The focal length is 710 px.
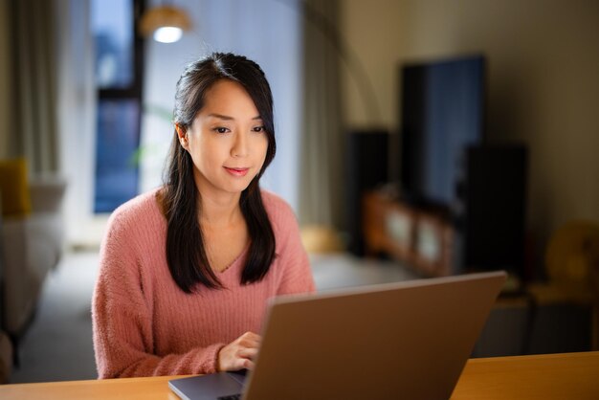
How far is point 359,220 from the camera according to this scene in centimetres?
498

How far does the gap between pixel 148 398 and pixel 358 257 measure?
3.96 metres

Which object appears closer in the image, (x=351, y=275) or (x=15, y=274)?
(x=15, y=274)

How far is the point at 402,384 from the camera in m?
0.98

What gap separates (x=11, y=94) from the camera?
499 cm

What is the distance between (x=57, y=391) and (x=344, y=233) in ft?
14.6

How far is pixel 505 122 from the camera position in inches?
154

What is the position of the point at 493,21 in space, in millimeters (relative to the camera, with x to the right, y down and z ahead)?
(1086, -1000, 3990)

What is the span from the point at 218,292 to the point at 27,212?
277 cm

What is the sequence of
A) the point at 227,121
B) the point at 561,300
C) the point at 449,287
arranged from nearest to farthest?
the point at 449,287 < the point at 227,121 < the point at 561,300

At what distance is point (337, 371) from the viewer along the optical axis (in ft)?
3.00

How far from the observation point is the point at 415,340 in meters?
0.94

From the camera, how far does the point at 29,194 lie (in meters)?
3.96

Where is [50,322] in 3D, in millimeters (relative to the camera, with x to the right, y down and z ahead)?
(-1214, 599, 3469)

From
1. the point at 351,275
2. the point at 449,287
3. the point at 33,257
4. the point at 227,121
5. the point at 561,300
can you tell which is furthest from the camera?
the point at 351,275

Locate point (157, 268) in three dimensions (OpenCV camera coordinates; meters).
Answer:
(-0.28, 0.13, 1.39)

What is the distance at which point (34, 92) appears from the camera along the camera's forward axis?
501 centimetres

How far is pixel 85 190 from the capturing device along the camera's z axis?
5.20 metres

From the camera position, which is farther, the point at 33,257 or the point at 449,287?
the point at 33,257

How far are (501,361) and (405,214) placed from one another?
3.11 meters

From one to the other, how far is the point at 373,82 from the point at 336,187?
0.85 m

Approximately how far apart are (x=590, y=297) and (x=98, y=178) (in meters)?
4.21

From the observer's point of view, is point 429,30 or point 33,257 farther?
point 429,30
